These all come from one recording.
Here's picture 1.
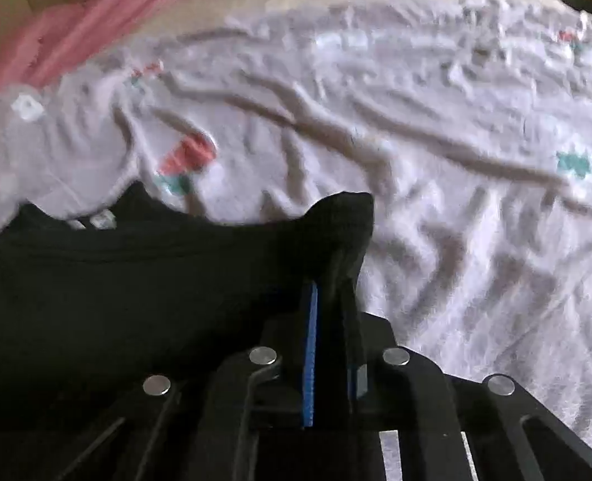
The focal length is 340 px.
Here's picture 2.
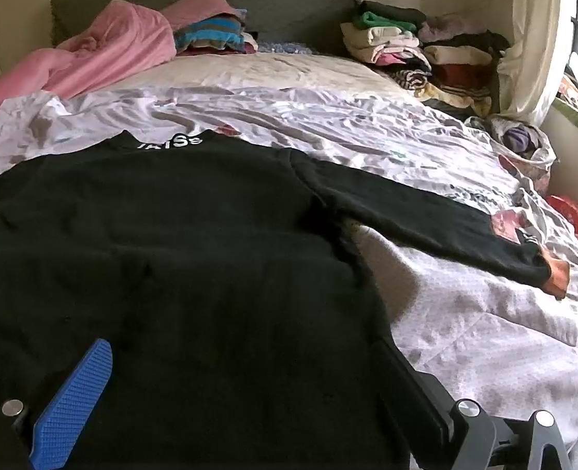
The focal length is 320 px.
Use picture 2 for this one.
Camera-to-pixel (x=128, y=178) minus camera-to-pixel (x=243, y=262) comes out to 91 mm.
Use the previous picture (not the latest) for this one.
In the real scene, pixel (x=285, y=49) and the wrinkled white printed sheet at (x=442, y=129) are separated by 220 mm, point to point.
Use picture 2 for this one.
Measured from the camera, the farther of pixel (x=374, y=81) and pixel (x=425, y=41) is pixel (x=425, y=41).
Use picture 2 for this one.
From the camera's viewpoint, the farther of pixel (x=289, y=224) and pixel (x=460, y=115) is pixel (x=460, y=115).
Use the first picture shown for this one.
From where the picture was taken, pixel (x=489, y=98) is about 230 mm away.
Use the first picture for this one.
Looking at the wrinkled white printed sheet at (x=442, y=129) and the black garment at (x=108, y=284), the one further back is the wrinkled white printed sheet.
